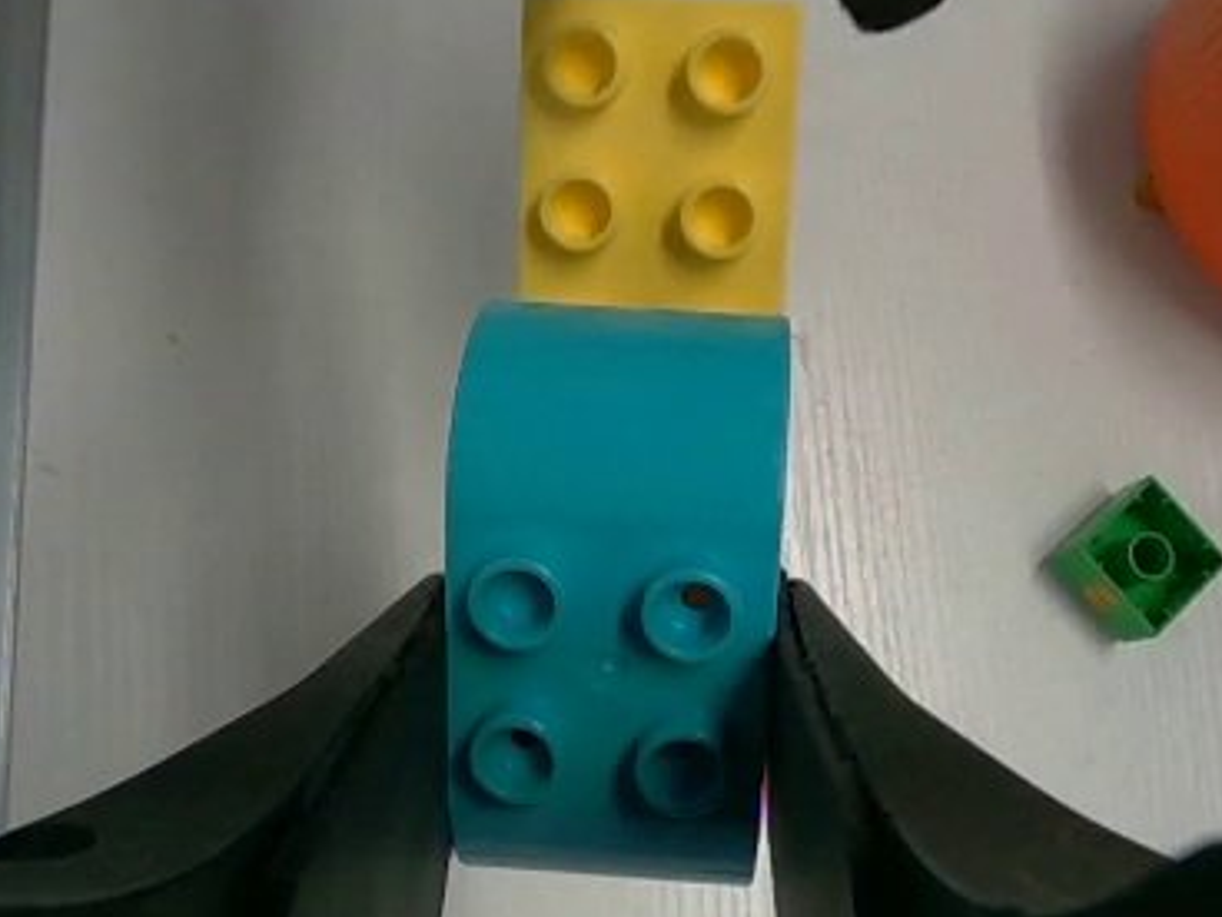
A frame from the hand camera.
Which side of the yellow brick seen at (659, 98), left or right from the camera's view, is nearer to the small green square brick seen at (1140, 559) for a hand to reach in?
right
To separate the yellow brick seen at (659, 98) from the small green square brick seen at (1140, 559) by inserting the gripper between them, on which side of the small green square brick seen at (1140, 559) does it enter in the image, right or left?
left
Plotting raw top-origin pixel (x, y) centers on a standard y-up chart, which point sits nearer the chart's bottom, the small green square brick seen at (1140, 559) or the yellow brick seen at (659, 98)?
the yellow brick
